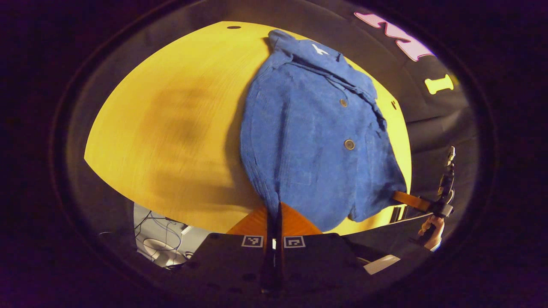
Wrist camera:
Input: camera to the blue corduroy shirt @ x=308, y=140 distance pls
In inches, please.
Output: 8.5
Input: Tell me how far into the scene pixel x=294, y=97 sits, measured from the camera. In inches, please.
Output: 8.8
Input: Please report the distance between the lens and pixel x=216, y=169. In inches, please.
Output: 6.6
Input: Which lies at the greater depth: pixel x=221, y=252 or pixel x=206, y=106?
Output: pixel x=206, y=106
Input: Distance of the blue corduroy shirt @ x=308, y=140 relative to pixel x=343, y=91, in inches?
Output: 7.5
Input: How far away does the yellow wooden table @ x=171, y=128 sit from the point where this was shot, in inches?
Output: 6.1
